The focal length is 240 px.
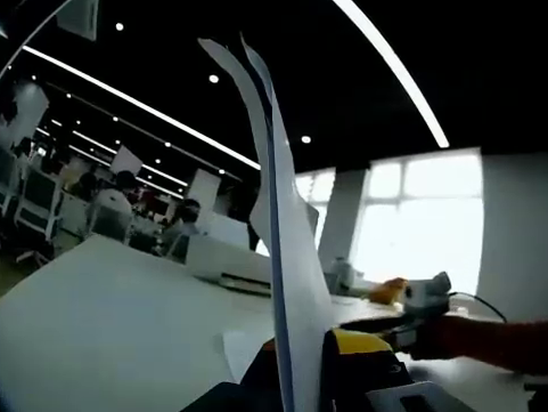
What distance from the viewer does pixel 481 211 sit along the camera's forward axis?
1.869 metres

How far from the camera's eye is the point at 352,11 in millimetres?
1221

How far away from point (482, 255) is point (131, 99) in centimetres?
518.1

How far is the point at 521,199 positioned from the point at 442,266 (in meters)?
1.198

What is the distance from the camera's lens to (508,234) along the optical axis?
1.518 meters

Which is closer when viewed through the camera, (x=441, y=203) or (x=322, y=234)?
(x=441, y=203)

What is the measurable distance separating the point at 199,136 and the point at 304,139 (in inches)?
70.18

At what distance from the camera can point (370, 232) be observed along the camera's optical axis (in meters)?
3.011

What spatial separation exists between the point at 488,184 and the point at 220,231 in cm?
273.5

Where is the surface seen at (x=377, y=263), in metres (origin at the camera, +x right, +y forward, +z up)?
(1.281, 2.747, -0.716)

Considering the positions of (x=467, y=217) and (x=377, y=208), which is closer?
(x=467, y=217)

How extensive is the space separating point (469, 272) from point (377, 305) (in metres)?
1.329

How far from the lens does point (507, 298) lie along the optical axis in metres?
1.310

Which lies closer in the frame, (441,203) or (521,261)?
(521,261)

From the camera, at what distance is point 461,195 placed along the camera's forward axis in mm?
2123

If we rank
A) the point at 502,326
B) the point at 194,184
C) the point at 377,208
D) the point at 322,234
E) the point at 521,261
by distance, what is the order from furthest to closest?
the point at 194,184 > the point at 322,234 > the point at 377,208 > the point at 521,261 > the point at 502,326

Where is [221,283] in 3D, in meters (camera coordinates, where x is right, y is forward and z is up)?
(-0.185, 0.777, -0.258)

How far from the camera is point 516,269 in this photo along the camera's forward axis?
1.329m

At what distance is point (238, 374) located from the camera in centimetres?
20.2

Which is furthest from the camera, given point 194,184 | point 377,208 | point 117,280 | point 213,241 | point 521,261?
point 194,184

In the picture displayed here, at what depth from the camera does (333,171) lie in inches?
159.10

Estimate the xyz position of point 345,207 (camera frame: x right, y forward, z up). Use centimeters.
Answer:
(107.1, 348.9, -1.4)

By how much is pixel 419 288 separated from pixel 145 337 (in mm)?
384
